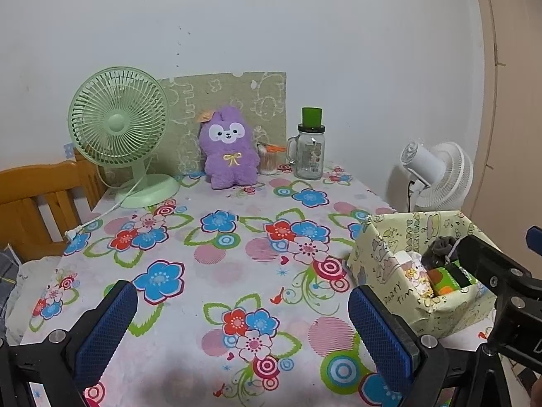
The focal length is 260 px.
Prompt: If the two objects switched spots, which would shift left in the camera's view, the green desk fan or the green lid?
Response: The green lid

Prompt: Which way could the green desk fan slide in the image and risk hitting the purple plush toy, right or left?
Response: Right

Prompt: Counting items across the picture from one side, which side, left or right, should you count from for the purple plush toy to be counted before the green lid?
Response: Left

